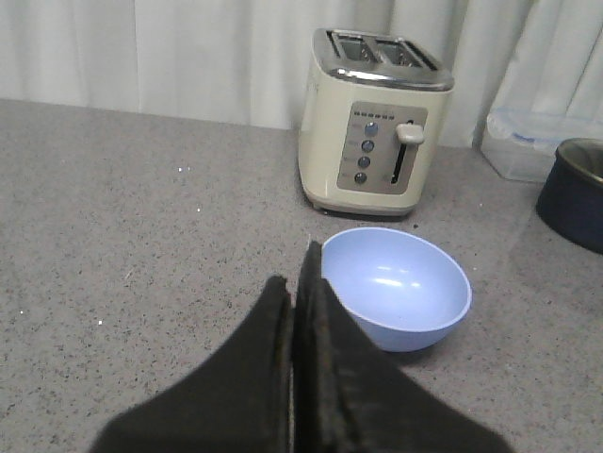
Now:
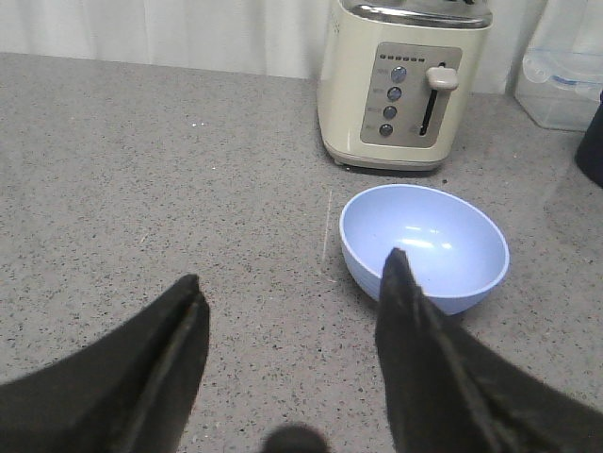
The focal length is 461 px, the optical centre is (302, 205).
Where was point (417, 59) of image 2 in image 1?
[388, 117]
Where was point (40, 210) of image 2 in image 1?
[29, 247]
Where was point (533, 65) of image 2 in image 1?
[496, 123]
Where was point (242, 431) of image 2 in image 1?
out of view
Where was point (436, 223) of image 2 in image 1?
[406, 263]
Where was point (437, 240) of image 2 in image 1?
[406, 279]
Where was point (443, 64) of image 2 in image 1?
[411, 121]
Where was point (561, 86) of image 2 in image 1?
[521, 143]
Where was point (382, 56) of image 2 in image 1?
[357, 113]
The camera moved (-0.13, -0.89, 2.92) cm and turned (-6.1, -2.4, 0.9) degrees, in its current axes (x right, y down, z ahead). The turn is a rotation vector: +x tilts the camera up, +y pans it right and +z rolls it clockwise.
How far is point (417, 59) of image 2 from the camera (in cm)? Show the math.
In image 1: (388, 117)
Lens distortion: small
Without the rotation = (388, 117) rotated by (6.1, 2.4, -0.9) degrees = (409, 62)
Parallax in x = 409 - 417 = -8 px, too small to triangulate
Depth by eye ≈ 44.1 cm
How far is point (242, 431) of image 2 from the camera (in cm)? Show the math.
In image 1: out of view, so can't triangulate
Depth by eye ≈ 29.0 cm
